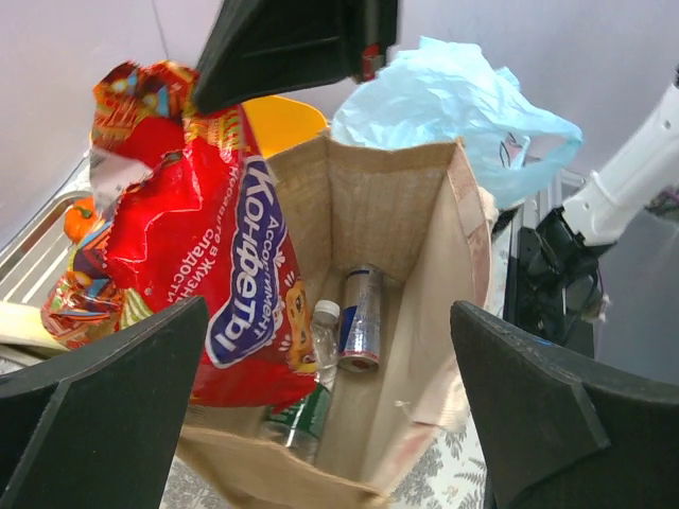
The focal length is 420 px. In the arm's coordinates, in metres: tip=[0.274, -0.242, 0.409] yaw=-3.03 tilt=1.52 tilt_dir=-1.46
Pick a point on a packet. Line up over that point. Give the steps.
Packet: pixel (198, 228)
Spot straight below the gripper: (297, 480)
Offset right in the image ~ -0.063 m
Offset up in the image ~ 0.060 m
Image right, in the arm's axes = (cos(yaw), sin(yaw)) = (cos(-3.03), sin(-3.03)) = (-0.994, -0.111)
Image up, in the arm's axes = (-sin(yaw), cos(yaw)) = (0.111, -0.994)
Move = offset right * image right + offset up * image up = -0.063 * (-0.994, -0.111) + 0.060 * (0.111, -0.994) = (0.069, -0.053) m
Target = tip + move = (0.274, -0.242) + (0.069, -0.053) = (0.343, -0.295) m
Distance to move = sqrt(0.069**2 + (-0.053)**2) = 0.087 m
Lined up before the move (within 0.02 m)? 0.087 >= 0.02, so no
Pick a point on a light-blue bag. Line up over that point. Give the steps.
Light-blue bag: pixel (439, 92)
Spot straight below the gripper: (297, 480)
Offset right in the image ~ 0.122 m
Offset up in the image ~ 0.324 m
Image right, in the arm's axes = (cos(yaw), sin(yaw)) = (cos(-3.03), sin(-3.03)) = (-0.994, -0.111)
Image up, in the arm's axes = (-sin(yaw), cos(yaw)) = (0.111, -0.994)
Move = offset right * image right + offset up * image up = 0.122 * (-0.994, -0.111) + 0.324 * (0.111, -0.994) = (-0.085, -0.336) m
Target = tip + move = (0.274, -0.242) + (-0.085, -0.336) = (0.189, -0.578) m
Distance to move = sqrt((-0.085)**2 + (-0.336)**2) = 0.347 m
Lined up before the move (within 0.02 m)? 0.347 >= 0.02, so no
